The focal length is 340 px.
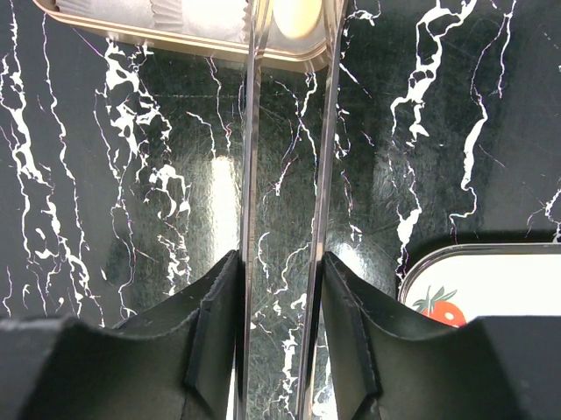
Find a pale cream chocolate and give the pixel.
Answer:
[296, 16]

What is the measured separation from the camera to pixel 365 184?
0.252 meters

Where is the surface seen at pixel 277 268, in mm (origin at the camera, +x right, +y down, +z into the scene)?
(-5, 45, 281)

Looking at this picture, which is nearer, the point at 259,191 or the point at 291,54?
the point at 291,54

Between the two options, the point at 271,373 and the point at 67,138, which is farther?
the point at 271,373

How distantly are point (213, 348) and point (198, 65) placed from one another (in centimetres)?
22.1

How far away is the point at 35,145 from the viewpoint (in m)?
0.289

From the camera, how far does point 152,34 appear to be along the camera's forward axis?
0.643ft

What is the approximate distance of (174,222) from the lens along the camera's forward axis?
0.286m

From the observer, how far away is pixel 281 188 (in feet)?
0.863

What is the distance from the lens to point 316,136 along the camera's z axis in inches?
9.78

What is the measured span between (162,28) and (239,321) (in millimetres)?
200

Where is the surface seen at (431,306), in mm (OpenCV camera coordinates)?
(113, 71, 262)

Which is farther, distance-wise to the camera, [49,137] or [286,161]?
[49,137]

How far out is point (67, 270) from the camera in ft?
1.041

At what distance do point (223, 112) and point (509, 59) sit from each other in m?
0.195

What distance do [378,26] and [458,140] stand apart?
9.3cm

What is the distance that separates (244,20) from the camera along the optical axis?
0.233m
